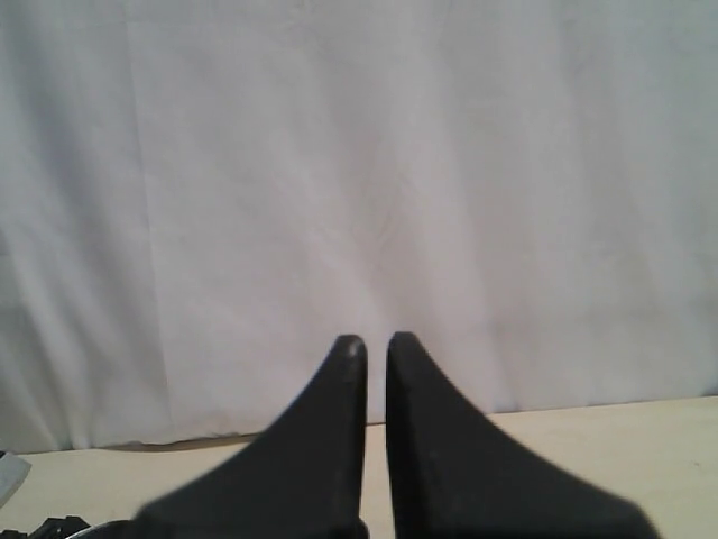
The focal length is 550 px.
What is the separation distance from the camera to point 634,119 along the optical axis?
0.638 metres

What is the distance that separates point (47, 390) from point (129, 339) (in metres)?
0.161

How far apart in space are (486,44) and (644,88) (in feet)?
0.605

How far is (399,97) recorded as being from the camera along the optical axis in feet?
2.155

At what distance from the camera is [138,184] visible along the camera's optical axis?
0.715 metres

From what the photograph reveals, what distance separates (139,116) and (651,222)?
25.05 inches

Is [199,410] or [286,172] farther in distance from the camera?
[199,410]

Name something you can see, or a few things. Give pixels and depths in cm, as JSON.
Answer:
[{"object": "white curtain", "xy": [338, 168], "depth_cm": 68.0}]

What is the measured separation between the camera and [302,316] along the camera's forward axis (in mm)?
712

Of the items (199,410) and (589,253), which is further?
(199,410)

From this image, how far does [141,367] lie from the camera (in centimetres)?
74.8

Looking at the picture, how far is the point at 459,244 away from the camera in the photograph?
0.678 meters

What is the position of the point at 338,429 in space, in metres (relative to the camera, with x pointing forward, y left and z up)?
(0.077, 0.003, -0.025)

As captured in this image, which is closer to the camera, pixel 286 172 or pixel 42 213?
pixel 286 172

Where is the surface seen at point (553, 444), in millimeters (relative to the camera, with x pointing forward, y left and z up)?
(627, -219, -220)

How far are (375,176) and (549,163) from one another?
205 millimetres

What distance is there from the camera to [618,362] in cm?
68.7

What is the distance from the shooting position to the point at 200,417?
0.740 meters
